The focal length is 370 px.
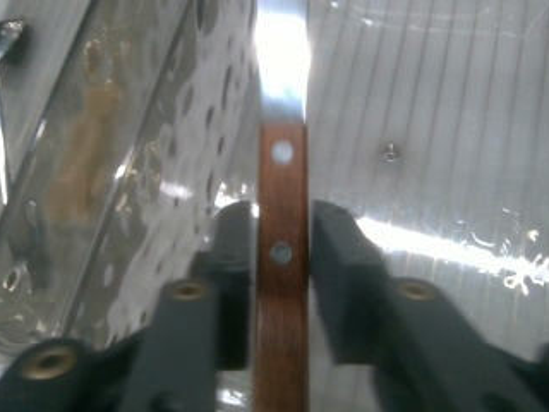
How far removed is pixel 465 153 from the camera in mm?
170

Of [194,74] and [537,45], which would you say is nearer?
[194,74]

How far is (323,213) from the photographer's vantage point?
0.09 m

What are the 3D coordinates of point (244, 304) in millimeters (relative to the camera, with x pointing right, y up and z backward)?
(-6, -18, -70)

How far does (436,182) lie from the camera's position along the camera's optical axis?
0.553ft

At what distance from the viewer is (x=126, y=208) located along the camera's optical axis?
10.9 cm

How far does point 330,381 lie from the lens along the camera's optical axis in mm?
152

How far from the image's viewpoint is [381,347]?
0.221 ft

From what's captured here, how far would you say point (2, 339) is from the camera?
0.337 ft

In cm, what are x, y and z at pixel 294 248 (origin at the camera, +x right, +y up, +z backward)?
(0.4, -1.0, -8.7)

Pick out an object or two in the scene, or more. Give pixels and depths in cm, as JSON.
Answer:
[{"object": "brown wooden handle", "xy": [282, 258], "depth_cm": 8.7}]

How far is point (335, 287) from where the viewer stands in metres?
0.07

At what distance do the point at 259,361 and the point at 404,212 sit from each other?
106 mm

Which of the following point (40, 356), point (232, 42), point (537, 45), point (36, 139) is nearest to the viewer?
point (40, 356)

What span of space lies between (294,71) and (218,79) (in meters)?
0.07

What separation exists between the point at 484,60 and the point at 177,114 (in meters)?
0.15

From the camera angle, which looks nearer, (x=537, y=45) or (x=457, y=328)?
(x=457, y=328)
